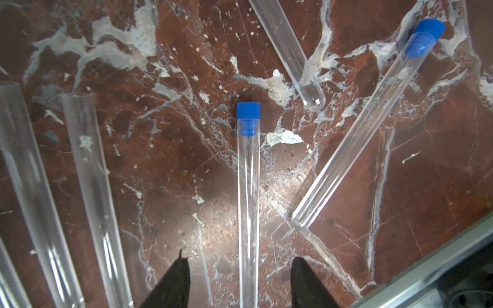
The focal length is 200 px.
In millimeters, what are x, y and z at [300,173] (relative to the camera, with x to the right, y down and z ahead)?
(40, 14, 156)

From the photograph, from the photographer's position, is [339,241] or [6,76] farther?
[339,241]

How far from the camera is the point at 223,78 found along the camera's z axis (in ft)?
0.450

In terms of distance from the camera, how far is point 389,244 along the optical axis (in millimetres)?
178

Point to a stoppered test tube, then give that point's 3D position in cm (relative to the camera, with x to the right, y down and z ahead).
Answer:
[247,193], at (0.0, 2.7, 15.2)

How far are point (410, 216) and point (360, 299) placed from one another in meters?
0.080

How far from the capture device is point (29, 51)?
0.385 ft

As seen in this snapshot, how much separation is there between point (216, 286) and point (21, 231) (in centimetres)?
13.9

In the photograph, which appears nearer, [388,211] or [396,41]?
[396,41]

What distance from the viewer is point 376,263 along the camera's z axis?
17.9 cm

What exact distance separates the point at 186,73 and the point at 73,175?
0.098m

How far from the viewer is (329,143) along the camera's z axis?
0.156 metres

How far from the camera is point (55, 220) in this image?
13.4 centimetres

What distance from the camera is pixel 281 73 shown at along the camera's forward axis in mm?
143

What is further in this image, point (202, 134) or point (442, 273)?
point (442, 273)

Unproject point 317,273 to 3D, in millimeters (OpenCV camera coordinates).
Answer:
(58, 92, 172)

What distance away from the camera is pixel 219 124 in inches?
5.57

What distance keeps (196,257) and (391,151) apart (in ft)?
0.555
